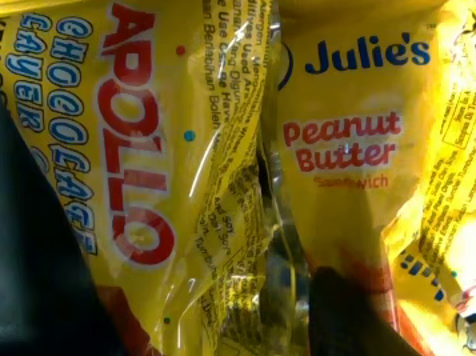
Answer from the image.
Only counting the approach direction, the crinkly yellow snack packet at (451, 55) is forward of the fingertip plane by 1.4 cm.
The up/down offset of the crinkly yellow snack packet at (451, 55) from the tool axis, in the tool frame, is 4.9 cm up.
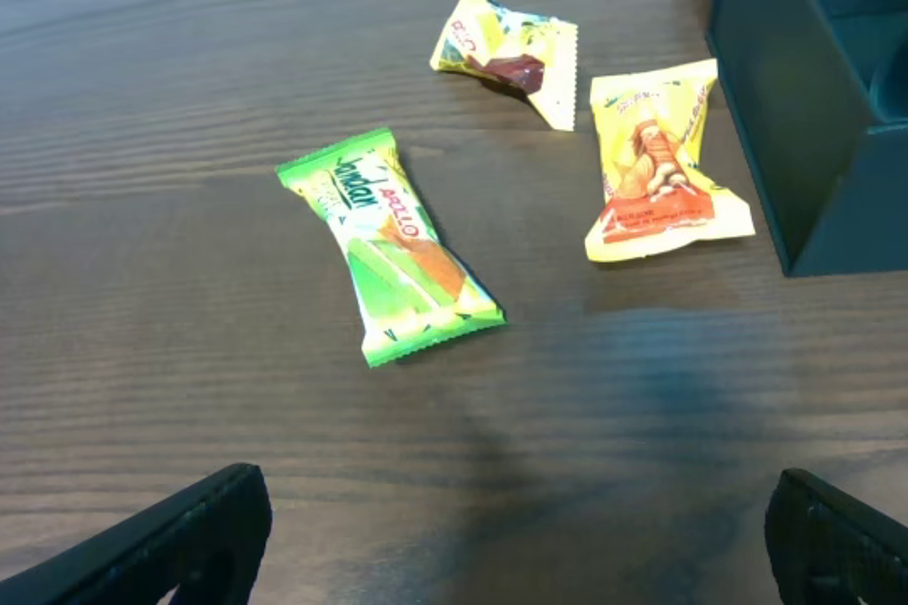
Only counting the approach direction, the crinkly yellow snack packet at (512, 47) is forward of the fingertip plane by 24.9 cm.
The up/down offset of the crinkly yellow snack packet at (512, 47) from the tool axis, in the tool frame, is 6.7 cm up.
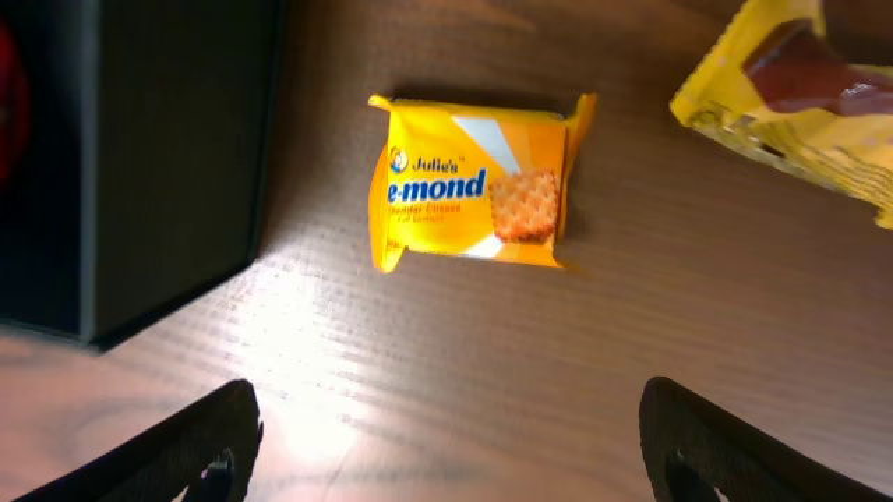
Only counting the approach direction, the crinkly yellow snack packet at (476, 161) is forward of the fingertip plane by 7.2 cm.
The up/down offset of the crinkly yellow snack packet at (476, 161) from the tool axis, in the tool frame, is 3.7 cm up.
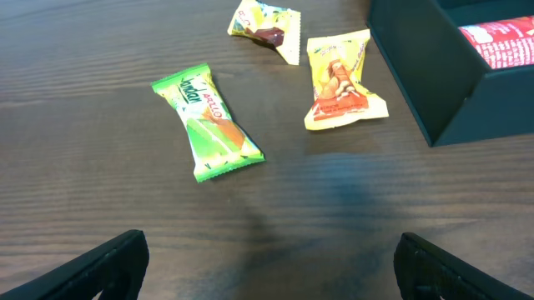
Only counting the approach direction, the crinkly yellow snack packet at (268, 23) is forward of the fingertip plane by 24.9 cm.
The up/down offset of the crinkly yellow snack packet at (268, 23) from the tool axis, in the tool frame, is 6.7 cm up.
